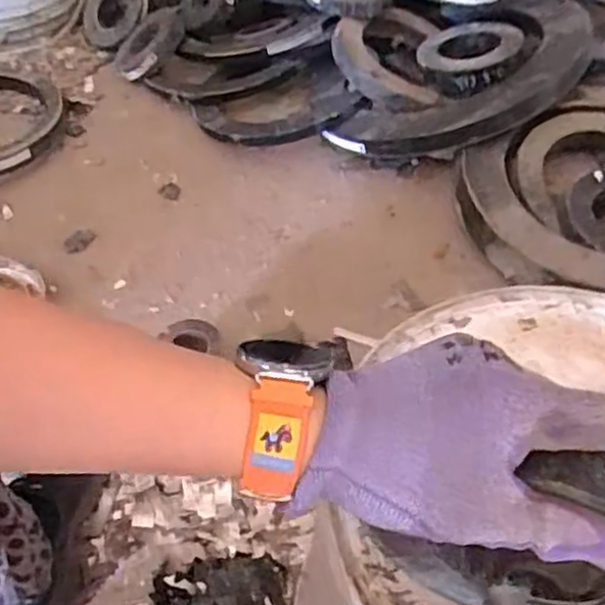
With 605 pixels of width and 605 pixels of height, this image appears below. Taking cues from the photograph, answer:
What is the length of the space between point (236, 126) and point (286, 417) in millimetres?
916

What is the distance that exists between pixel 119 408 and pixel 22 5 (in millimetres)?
1256

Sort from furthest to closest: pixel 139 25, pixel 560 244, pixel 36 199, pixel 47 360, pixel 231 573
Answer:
pixel 139 25 > pixel 36 199 > pixel 560 244 > pixel 231 573 > pixel 47 360

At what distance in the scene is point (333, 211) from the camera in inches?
44.40

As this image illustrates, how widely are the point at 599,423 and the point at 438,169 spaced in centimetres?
90.3

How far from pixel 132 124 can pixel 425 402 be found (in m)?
1.058

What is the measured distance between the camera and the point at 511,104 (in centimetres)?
104.1

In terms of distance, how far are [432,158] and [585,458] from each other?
913mm

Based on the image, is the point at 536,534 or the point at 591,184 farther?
the point at 591,184

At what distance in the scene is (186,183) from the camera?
1144 millimetres

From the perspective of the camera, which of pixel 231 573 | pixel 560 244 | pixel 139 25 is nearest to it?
pixel 231 573

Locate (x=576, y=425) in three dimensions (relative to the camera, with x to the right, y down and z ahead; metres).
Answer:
(0.100, 0.045, 0.264)

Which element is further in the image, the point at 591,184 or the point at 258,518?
the point at 591,184

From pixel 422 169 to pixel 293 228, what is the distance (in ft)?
0.767

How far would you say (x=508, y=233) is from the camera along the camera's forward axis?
966 mm

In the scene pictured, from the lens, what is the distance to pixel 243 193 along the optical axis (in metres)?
1.135

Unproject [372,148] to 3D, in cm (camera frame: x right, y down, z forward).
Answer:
(10.5, -23.5, 108.9)

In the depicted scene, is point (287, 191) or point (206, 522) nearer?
point (206, 522)

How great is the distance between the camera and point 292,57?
122.5 cm

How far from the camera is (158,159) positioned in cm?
116.4

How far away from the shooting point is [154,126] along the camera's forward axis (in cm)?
119.6

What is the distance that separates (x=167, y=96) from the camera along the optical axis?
122.4 centimetres

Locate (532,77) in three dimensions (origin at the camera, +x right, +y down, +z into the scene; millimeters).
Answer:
(330, -325, 1047)
